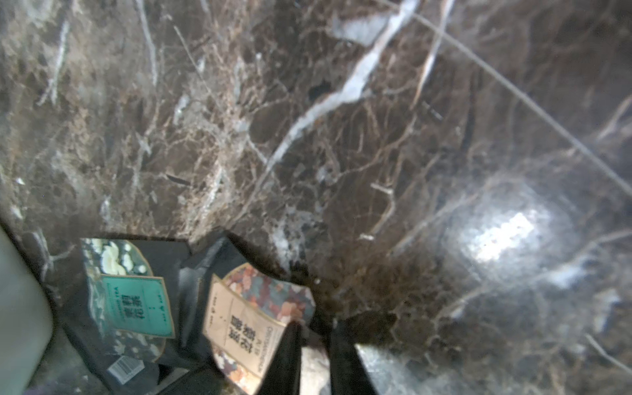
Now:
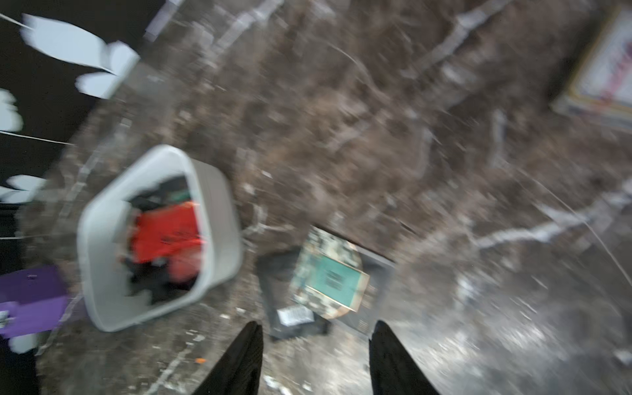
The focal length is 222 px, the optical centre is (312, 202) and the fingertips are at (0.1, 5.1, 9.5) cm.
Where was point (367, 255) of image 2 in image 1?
[152, 249]
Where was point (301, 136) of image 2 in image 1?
[19, 99]
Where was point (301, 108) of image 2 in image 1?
out of view
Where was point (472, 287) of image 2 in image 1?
[288, 240]
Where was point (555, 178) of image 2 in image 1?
out of view
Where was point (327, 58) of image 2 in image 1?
out of view
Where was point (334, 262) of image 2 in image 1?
[120, 279]
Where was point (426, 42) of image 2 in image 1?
out of view
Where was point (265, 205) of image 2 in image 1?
[38, 227]
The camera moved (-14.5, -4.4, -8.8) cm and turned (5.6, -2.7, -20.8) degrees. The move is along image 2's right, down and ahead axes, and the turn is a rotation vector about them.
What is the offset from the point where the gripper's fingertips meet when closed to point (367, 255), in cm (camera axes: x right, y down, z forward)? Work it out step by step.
Same point in image 1: (152, 249)
Lens distortion: small
With the camera's turn undone = (152, 249) rotated by (-5.6, 2.7, 20.8) degrees = (156, 212)
Disparity in x = 156 - 367 = -211 px
Pixels from centre = 156 - 312 = -156 px
Depth = (focal length * move right - pixels from centre * move ahead) / disparity = (222 * (-14.5) - (-156) * (-8.8)) / (-211) = (-3219 - 1372.8) / (-211) = -4591.8 / (-211) = 21.8 cm
Right of the camera ~ 5.4 cm
Down from the camera ~ 4.8 cm
From the fingertips = (right, down, depth) - fingertips = (5.4, 4.8, 21.8) - (0.1, 5.1, 9.5) = (5.3, -0.3, 12.3) cm
Is that point where the fingertips would close? no
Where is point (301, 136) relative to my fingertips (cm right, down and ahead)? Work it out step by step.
Same point in image 1: (19, 99)
Lens distortion: small
With the camera's turn undone = (19, 99) rotated by (-5.6, 2.7, 20.8) degrees = (106, 45)
Disparity in x = 106 - 301 = -195 px
Pixels from centre = 106 - 312 = -206 px
Depth = (focal length * move right - pixels from centre * move ahead) / disparity = (222 * (-14.5) - (-206) * (-8.8)) / (-195) = (-3219 - 1812.8) / (-195) = -5031.8 / (-195) = 25.8 cm
Right of the camera ~ -1.3 cm
Down from the camera ~ -7.2 cm
From the fingertips = (right, down, depth) - fingertips = (-1.3, -7.2, 25.8) - (0.1, 5.1, 9.5) = (-1.4, -12.3, 16.3) cm
Is that point where the fingertips would close? no
